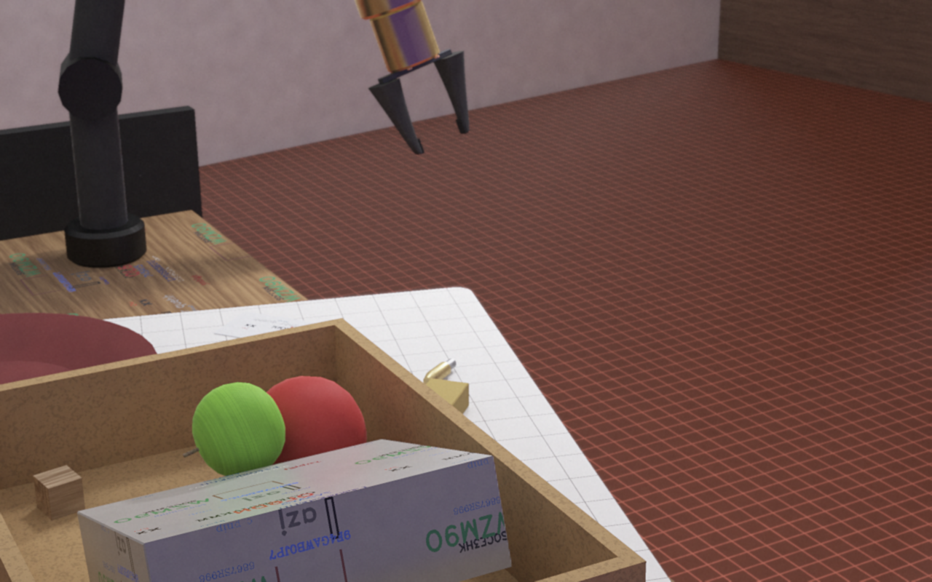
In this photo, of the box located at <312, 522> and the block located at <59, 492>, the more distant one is the block.
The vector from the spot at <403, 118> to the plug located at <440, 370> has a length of 383 mm.
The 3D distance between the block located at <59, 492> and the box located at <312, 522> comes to 280 mm.
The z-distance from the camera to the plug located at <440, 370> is 1204 mm.
